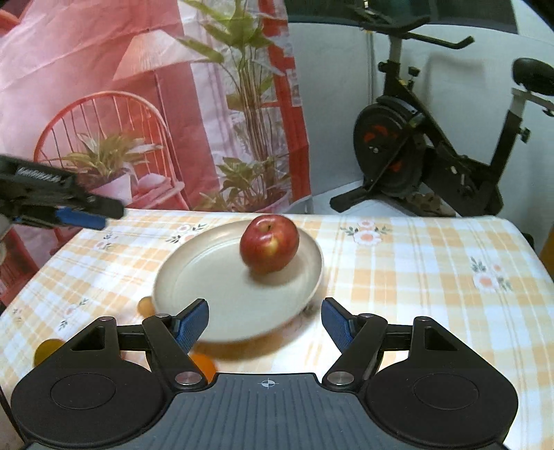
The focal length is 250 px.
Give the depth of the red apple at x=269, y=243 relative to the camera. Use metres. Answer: 0.262 m
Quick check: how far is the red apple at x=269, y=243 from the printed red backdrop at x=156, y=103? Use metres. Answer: 0.583 m
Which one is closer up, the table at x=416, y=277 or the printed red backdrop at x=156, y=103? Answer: the table
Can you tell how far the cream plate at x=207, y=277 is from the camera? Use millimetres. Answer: 311 mm
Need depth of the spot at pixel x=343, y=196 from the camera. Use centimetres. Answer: 131.4 cm
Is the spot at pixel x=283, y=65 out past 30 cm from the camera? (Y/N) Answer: Y
